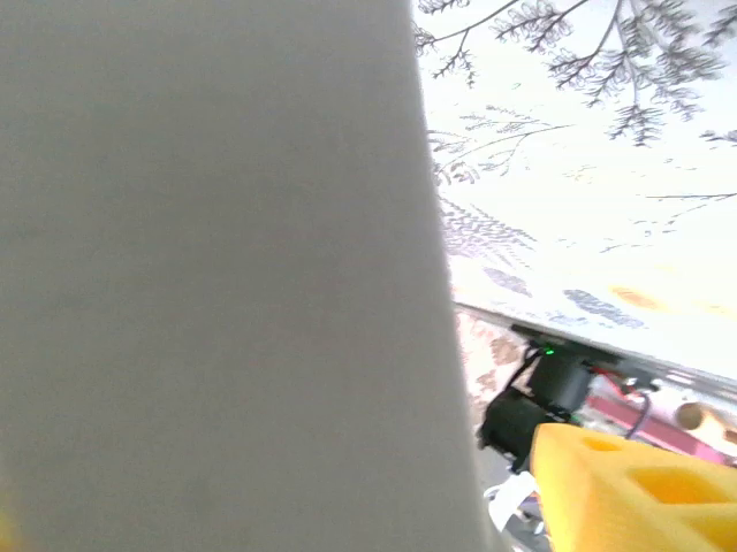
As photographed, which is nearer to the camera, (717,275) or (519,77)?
(519,77)

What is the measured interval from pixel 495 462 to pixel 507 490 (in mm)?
31

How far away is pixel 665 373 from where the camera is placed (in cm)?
38.6

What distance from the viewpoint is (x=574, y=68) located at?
10.4cm

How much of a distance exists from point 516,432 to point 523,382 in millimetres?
76

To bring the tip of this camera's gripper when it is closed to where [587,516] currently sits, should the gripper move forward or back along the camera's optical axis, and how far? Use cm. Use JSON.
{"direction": "back", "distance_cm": 2.6}

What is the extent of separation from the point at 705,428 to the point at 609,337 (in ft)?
0.549

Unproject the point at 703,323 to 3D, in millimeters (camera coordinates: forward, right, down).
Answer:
(220, 164, 24)

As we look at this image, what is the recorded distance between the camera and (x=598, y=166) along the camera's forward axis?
137mm

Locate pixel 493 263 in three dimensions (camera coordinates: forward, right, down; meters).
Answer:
(0.337, 0.091, -0.009)

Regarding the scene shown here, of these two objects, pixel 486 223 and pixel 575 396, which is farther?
pixel 575 396

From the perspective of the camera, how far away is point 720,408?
1.310 ft

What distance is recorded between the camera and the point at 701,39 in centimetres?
8.1

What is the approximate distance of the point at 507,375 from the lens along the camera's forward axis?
0.861 metres

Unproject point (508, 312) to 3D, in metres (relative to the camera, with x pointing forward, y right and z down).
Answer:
(0.534, 0.162, 0.043)

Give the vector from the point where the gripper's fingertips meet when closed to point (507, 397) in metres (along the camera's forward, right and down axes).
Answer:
(0.434, 0.158, 0.108)

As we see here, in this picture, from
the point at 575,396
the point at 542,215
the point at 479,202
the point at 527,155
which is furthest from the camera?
the point at 575,396

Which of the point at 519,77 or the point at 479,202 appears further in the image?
the point at 479,202

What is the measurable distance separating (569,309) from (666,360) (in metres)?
0.079

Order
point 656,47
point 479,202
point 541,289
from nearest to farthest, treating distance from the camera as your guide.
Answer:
point 656,47
point 479,202
point 541,289

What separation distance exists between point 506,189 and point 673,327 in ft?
0.466

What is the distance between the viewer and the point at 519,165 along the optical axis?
16.4 centimetres

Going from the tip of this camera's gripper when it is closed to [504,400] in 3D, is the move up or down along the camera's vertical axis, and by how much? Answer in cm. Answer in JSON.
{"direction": "down", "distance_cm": 11.0}

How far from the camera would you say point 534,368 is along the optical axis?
53.6cm

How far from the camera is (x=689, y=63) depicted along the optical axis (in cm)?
8.7

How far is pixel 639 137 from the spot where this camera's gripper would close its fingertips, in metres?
0.100

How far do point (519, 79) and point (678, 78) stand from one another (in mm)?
38
